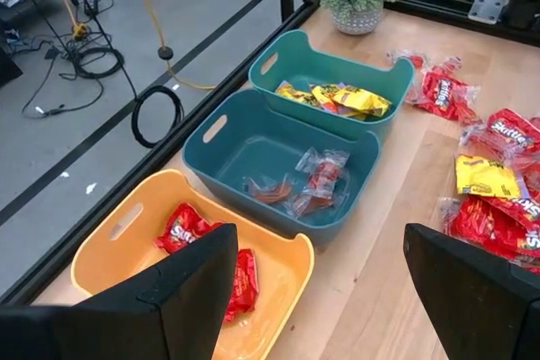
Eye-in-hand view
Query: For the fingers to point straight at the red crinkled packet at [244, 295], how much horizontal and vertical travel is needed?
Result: left 0.065 m; down 0.170 m
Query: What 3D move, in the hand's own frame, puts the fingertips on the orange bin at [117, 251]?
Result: left 0.201 m; down 0.129 m; forward 0.198 m
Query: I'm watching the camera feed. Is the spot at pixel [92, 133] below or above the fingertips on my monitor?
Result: above
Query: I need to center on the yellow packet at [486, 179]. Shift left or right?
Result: right
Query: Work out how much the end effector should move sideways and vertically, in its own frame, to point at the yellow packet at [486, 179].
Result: right 0.224 m; down 0.077 m
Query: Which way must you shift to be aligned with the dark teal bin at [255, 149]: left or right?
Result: left
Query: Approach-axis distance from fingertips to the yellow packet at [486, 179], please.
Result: approximately 0.281 m
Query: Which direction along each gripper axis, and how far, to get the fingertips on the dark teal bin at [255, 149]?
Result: left 0.070 m; down 0.057 m; forward 0.350 m
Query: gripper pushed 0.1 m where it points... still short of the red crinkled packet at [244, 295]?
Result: yes
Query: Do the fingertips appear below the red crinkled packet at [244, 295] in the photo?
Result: no
